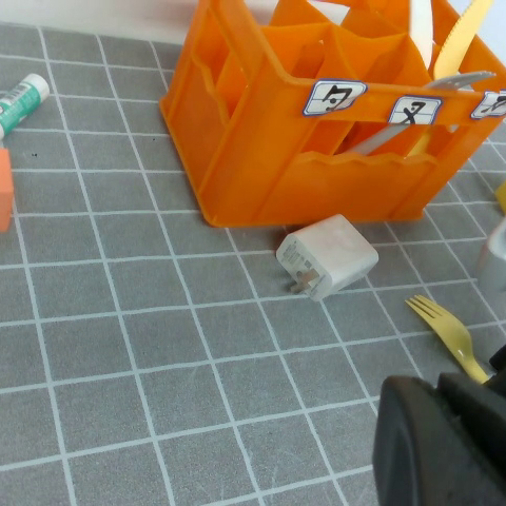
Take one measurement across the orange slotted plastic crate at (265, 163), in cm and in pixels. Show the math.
Actual size ≈ 21.1 cm
Opposite edges: (162, 113), (470, 113)
Size in pixels = 470 - 162 = 308 px
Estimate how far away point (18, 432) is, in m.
0.31
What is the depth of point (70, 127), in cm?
45.0
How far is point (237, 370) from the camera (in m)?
0.37
